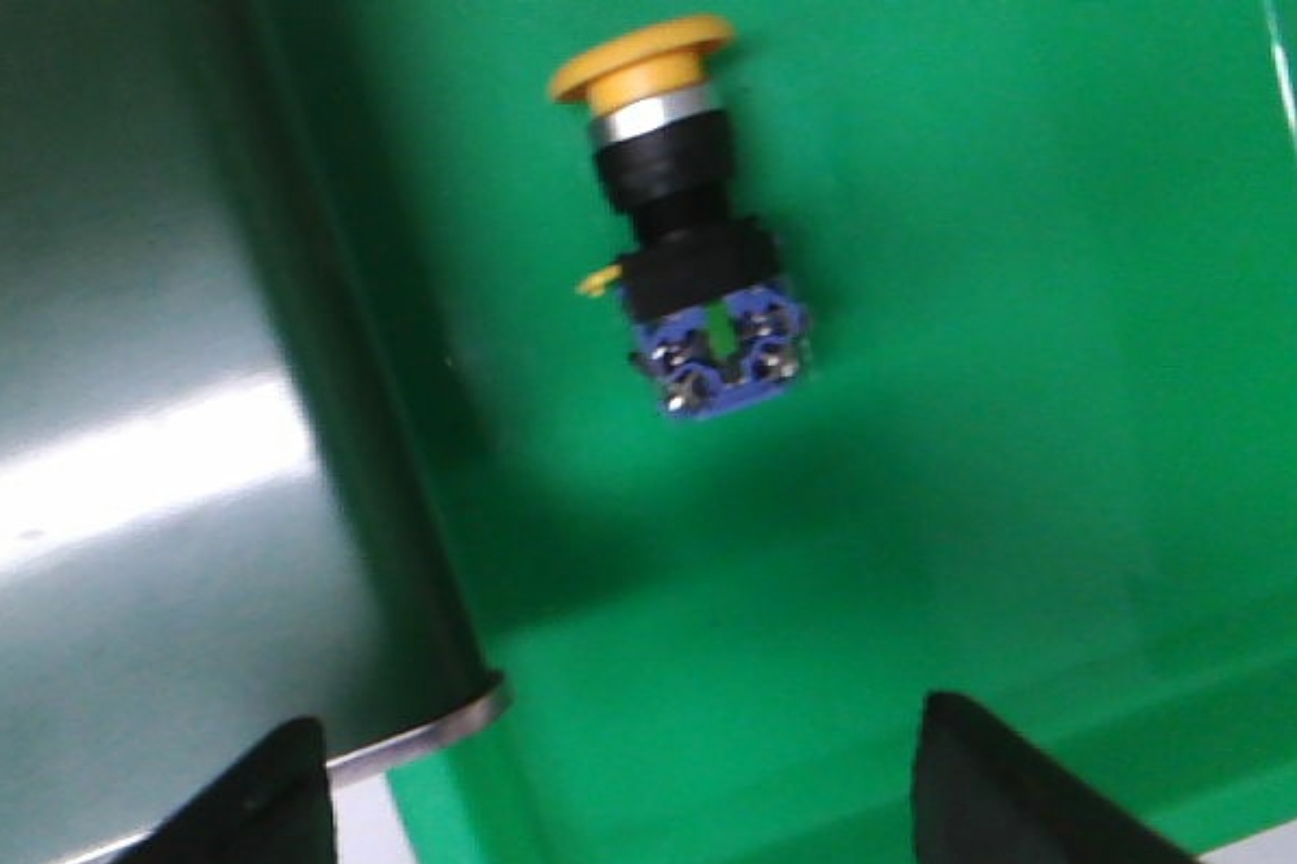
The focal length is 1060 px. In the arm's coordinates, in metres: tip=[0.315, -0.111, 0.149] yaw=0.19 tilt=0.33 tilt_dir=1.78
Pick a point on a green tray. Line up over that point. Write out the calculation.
Green tray: pixel (1030, 495)
Going straight down, the gripper lands at: (634, 616)
Offset right in the picture: about 0.095 m
Offset up in the picture: about 0.026 m
Picture right, in the arm's axes = (cos(yaw), sin(yaw)) = (cos(0.19), sin(0.19)) = (0.982, 0.189)
Picture up, in the arm's axes = (-sin(yaw), cos(yaw)) = (-0.189, 0.982)
Move = offset right * picture right + offset up * picture up = 0.095 * (0.982, 0.189) + 0.026 * (-0.189, 0.982) = (0.088, 0.043) m
Goal = tip + move = (0.315, -0.111) + (0.088, 0.043) = (0.403, -0.068) m
Length of the move = sqrt(0.088^2 + 0.043^2) = 0.098 m
Lined up before the move (within 0.02 m)? 0.098 >= 0.02, so no
